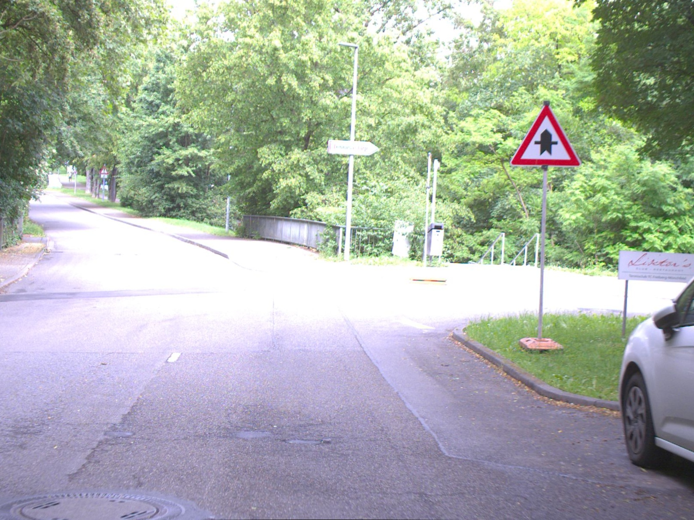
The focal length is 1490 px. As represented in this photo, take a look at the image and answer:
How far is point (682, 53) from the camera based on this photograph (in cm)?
2051

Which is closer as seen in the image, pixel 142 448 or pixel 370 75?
pixel 142 448

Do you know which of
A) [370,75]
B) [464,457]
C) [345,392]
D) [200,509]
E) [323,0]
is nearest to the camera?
[200,509]

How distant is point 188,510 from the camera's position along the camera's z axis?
25.1 ft

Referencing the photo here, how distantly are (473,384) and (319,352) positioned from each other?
368cm

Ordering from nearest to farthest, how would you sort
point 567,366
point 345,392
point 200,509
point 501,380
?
point 200,509 → point 345,392 → point 501,380 → point 567,366

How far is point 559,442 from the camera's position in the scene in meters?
10.5

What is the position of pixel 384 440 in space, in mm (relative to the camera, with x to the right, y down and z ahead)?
(269, 1271, 10562)

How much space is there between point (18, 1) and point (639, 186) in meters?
23.5

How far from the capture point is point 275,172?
56647 millimetres

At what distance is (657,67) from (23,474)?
44.6 ft

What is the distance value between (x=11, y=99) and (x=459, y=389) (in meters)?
31.6

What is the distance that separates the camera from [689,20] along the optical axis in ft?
74.8

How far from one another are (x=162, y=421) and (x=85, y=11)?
17.5 meters

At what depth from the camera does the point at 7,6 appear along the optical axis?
2993 centimetres

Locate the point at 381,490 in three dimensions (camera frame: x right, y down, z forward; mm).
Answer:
(196, 1302, 8462)

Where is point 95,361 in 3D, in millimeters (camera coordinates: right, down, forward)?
(-2675, 1067, 15748)

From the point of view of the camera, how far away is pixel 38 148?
4626 centimetres

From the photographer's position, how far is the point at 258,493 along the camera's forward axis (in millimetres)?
8277

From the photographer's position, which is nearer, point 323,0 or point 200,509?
point 200,509

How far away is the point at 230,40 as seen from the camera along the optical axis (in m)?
57.5

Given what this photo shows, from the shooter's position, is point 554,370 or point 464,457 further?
point 554,370

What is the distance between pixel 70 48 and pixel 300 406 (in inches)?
774
